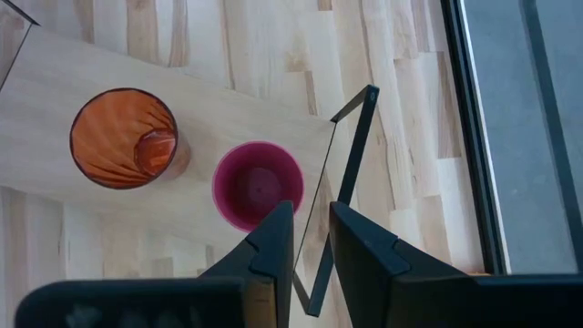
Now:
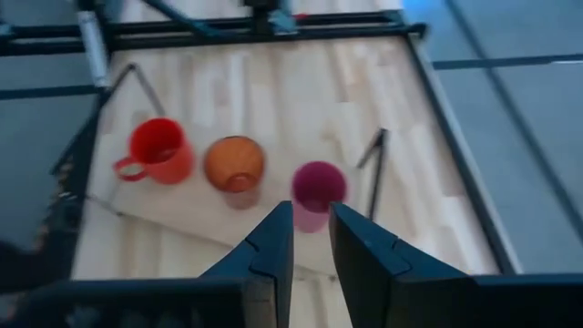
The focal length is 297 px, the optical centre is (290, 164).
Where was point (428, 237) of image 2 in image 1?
[411, 210]
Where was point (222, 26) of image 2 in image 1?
out of view
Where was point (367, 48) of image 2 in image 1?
out of view
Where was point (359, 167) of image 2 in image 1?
[334, 121]
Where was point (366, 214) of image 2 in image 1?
[337, 179]
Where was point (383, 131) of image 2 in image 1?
[371, 88]
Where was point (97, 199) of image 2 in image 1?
out of view
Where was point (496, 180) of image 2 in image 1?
[489, 99]
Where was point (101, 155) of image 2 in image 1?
out of view
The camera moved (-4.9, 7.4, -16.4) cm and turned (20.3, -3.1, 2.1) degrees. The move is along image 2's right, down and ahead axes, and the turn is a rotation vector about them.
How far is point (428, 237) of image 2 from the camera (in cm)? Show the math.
Match in image 1: (411, 210)
Lens distortion: small
Corrected for the turn = (411, 210) rotated by (-20.3, 3.1, -2.1) degrees = (452, 326)
Parallax in y = 326 - 237 = 89 px
Pixels from centre = 326 - 164 = 162 px
Depth = (focal length * move down - pixels from centre * move ahead) / parallax = (297 * 7.4 - 162 * (-16.4)) / 89 = (2197.8 - (-2656.8)) / 89 = 4854.6 / 89 = 54.5 cm
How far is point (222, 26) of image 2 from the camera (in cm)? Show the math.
Match in image 1: out of view, so can't triangulate
Depth by eye: about 75.6 cm
